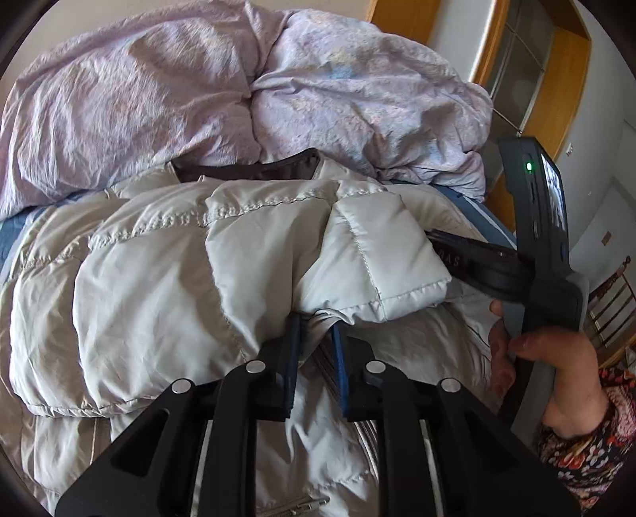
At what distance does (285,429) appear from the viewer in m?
0.099

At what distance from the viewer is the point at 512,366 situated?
0.119 meters

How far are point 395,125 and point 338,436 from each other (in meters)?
0.427

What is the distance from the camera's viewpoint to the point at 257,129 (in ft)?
1.074

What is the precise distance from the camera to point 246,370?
0.074 meters

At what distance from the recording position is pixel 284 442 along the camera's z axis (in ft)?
0.308

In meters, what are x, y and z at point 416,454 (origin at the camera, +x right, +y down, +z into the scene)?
(0.024, 0.047, 0.041)

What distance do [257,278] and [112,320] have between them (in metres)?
0.088

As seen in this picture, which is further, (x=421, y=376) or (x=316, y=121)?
(x=316, y=121)

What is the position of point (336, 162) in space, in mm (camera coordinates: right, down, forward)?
(28, -141, 337)

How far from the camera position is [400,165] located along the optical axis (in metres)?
0.444

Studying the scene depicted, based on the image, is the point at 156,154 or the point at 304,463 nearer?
the point at 304,463

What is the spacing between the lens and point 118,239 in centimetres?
11.9

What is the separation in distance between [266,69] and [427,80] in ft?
1.014

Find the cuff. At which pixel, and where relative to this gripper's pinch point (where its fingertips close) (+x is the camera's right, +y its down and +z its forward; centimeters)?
(398,258), offset (4.1, -3.5, -1.0)

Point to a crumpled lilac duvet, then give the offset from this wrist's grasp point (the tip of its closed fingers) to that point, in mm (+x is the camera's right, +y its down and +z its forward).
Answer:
(199, 99), offset (-159, -249, 121)

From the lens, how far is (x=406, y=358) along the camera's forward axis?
15.3cm

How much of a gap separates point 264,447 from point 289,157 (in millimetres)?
344

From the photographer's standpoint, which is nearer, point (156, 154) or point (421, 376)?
point (421, 376)
